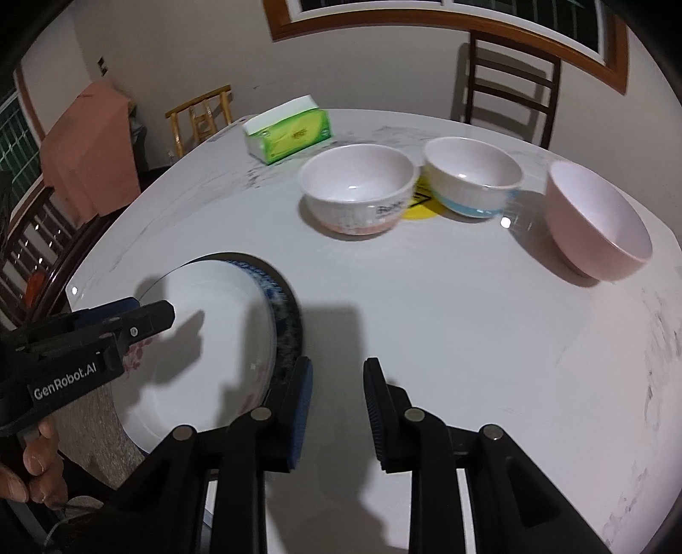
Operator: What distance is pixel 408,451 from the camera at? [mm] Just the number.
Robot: 66
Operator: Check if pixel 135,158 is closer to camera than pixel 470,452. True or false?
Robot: false
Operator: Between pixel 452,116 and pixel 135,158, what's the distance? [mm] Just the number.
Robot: 2554
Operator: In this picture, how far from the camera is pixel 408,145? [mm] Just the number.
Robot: 369
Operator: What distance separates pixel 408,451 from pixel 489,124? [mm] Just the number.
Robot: 1178
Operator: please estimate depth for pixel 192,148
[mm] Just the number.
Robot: 1379
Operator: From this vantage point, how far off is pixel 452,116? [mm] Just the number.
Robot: 822
